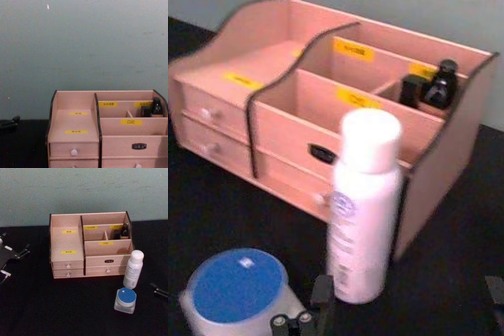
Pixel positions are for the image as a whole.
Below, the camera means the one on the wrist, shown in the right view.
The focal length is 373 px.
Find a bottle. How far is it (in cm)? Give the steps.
Position in the image: (362, 222)
Endpoints: (330, 201), (398, 211)
Apparent size = √((398 − 330)² + (211 − 201)²) = 69 px
Actual size ≈ 4.4 cm
Depth = focal length × actual size / apparent size = 373 × 4.4 / 69 = 23.8 cm
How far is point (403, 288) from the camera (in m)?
0.30
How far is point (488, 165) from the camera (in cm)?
46.1
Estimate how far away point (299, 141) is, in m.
0.32
